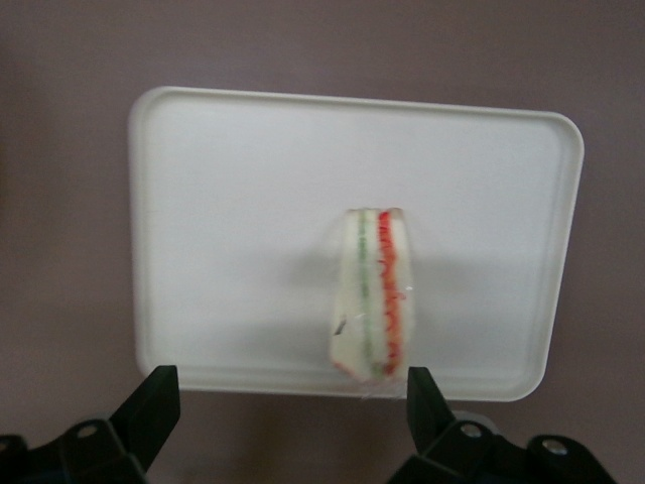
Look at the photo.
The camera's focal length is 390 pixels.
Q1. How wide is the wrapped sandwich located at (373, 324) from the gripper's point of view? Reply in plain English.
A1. That'd be about 2.3 inches.

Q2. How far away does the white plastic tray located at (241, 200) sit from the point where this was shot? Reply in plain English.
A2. It's roughly 13.3 inches from the lens.

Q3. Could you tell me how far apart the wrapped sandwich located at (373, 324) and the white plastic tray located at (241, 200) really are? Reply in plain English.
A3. It comes to 6.1 inches.

